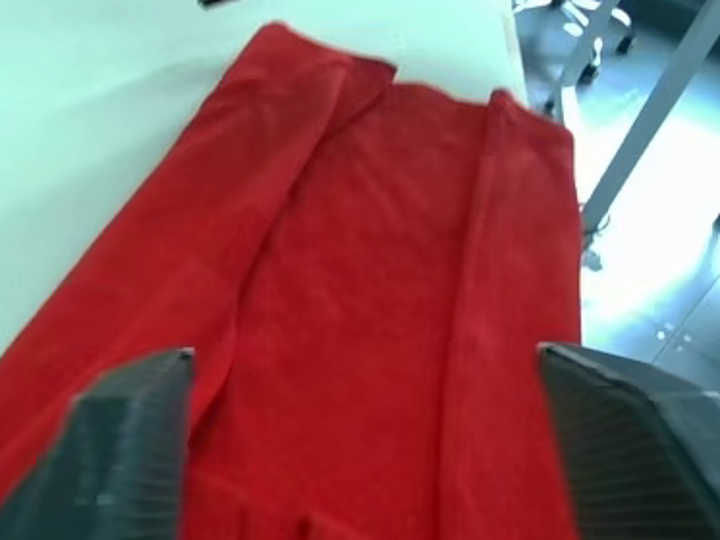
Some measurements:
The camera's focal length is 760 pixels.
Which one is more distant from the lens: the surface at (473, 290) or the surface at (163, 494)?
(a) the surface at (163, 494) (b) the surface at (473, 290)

b

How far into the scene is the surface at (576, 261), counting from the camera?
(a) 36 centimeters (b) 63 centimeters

a

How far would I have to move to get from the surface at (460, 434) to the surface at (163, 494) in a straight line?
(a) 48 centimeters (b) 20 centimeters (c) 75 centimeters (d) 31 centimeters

b

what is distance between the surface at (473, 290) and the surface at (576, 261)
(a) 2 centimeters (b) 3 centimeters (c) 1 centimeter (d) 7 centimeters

d

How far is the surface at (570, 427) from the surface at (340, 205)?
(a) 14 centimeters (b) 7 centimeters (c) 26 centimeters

c

